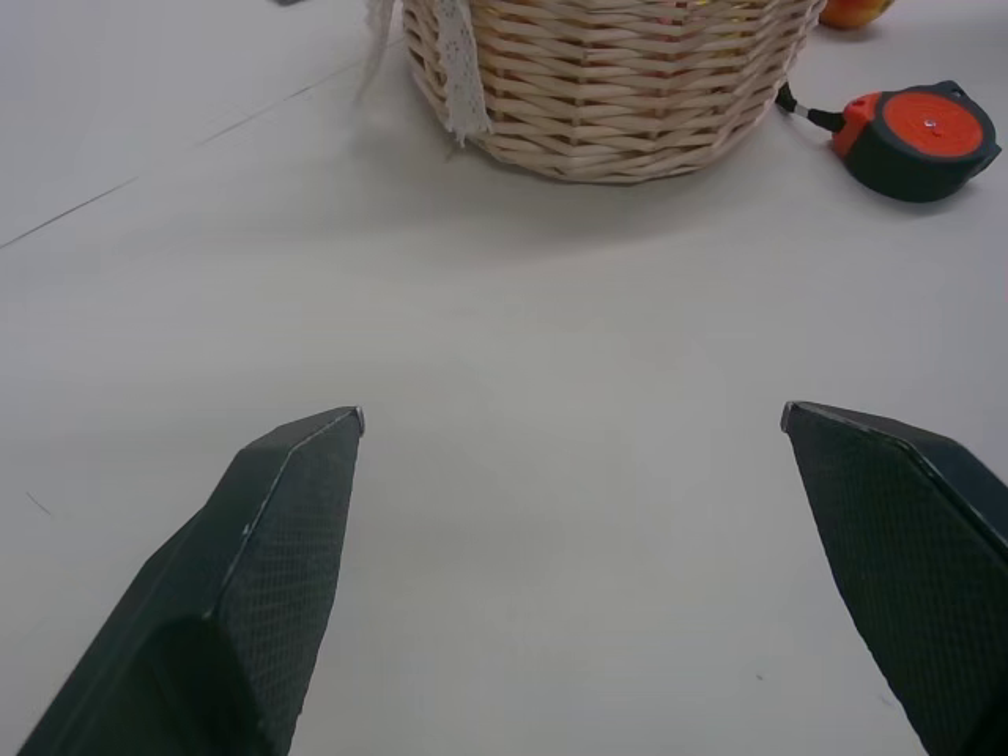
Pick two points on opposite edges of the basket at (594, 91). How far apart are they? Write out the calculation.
Actual size: about 12.8 cm
Opposite edges: (484, 91), (775, 91)
Size in the image = 775 - 484 = 291 px
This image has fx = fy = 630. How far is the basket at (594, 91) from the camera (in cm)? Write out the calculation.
Depth = focal length * actual size / size in the image = 630 * 12.8 / 291 = 27.7 cm
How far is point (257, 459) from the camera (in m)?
0.073
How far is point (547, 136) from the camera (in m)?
0.283
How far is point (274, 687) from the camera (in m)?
0.065
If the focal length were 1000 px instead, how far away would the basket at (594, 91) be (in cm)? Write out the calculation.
Depth = focal length * actual size / size in the image = 1000 * 12.8 / 291 = 44.0 cm
